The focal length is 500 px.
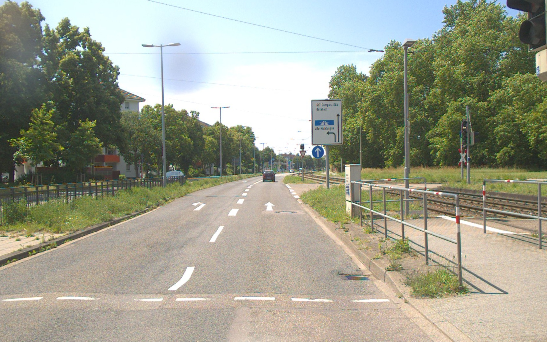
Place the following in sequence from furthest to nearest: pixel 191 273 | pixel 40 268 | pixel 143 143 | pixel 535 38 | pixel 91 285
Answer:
1. pixel 143 143
2. pixel 40 268
3. pixel 191 273
4. pixel 91 285
5. pixel 535 38

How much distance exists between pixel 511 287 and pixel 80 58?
193ft

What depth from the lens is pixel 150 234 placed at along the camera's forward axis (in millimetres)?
11776

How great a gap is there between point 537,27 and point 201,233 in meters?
9.20

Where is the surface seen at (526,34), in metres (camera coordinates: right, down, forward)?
(2.22, -1.15, 4.41)

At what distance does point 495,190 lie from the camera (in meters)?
23.7

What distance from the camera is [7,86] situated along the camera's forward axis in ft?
136

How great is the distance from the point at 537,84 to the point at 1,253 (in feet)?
192

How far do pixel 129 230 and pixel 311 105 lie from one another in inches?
518

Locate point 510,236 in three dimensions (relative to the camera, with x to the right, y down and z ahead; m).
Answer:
(4.32, 1.14, 9.16)

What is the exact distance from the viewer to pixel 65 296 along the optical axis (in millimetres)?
6084

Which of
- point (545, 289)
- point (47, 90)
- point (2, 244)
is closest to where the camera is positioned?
point (545, 289)

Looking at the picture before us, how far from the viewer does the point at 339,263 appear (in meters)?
8.40

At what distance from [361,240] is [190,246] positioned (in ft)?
11.3

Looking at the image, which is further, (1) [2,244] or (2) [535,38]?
(1) [2,244]

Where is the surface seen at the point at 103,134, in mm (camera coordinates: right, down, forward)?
(-18603, -3791, 54956)

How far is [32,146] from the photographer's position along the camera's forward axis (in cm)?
3683

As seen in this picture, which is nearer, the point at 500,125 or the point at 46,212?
the point at 46,212

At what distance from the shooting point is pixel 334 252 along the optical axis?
944 centimetres

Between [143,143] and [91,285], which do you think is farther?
[143,143]

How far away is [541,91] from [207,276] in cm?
5637

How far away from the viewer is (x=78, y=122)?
5411cm

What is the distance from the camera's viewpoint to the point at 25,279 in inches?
278
